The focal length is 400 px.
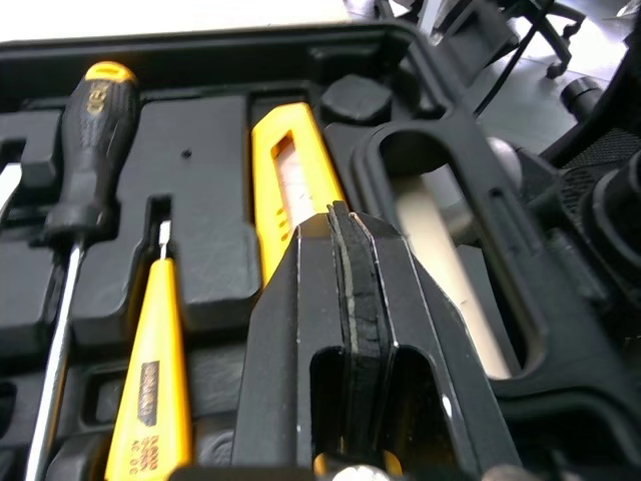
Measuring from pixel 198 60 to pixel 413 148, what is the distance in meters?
0.100

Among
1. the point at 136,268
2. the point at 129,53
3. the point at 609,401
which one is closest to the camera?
the point at 609,401

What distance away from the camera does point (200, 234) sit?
0.388 feet

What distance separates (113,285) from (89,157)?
5.0cm

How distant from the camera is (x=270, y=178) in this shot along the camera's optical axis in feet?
0.423

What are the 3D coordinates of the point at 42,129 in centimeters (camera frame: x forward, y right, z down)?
(14.1, -10.0, -3.9)

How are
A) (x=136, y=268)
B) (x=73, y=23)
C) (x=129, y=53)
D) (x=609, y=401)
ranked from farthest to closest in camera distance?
(x=73, y=23) → (x=129, y=53) → (x=136, y=268) → (x=609, y=401)

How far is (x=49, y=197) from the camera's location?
0.436 feet

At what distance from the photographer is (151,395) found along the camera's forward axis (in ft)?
0.297

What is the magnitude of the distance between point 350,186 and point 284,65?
0.256 feet

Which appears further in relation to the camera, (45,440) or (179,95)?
(179,95)

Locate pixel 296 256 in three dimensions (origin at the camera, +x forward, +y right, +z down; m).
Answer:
(0.069, -0.004, 0.003)

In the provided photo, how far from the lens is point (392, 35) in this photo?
0.564 ft

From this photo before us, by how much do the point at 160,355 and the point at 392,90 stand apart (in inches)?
5.55

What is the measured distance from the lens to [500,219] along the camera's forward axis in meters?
0.116

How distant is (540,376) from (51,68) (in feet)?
0.670

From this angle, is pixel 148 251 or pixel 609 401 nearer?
pixel 609 401

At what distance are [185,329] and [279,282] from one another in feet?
0.170

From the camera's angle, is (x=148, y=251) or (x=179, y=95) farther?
(x=179, y=95)

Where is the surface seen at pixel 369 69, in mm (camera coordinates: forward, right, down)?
(178, 22, -77)

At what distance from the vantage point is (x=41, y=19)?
22.1cm

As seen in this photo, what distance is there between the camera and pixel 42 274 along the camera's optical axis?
0.358 ft

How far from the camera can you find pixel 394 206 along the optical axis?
0.120 m
